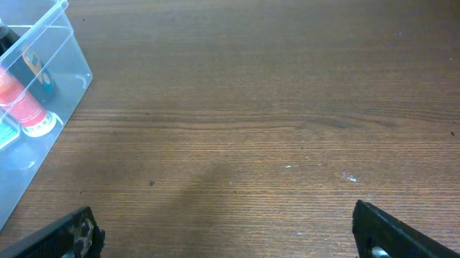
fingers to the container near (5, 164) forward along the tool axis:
11cm
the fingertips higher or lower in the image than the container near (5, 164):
lower
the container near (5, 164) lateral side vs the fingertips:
left
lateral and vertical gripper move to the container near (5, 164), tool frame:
left by 18cm and down by 4cm
